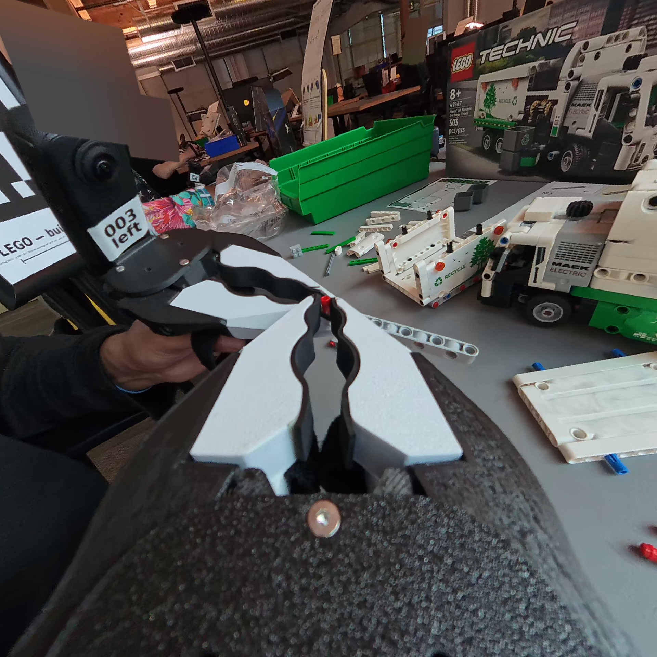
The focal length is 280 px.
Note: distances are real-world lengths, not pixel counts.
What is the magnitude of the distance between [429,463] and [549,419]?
14.5 centimetres

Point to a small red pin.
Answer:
(324, 300)

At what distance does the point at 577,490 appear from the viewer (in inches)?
5.44

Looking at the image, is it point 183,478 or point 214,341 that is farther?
point 214,341

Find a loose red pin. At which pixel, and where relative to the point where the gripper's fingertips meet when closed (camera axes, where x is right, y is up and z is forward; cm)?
(647, 551), offset (13.3, -10.7, -3.8)

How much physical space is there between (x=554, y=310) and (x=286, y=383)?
0.222m

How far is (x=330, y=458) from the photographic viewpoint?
17.8 cm

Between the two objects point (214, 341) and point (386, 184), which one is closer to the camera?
point (214, 341)

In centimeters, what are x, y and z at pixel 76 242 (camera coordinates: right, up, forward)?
(-15.5, 5.3, 17.0)

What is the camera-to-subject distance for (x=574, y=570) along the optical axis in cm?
4.6

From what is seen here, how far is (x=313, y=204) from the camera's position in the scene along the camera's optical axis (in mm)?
500

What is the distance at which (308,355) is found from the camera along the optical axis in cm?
10.5

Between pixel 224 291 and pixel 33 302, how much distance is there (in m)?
4.162

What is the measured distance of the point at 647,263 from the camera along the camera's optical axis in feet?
0.504

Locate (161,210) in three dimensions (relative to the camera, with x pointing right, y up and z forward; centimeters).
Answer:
(-32.9, 23.1, 54.2)

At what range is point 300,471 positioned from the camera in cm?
16.9

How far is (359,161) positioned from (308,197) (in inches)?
4.31

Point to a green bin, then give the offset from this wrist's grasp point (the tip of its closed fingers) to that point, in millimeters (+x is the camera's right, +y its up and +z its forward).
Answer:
(355, 174), offset (50, 263, 346)

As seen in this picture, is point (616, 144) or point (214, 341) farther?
point (616, 144)

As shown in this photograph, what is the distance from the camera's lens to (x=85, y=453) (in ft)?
1.102
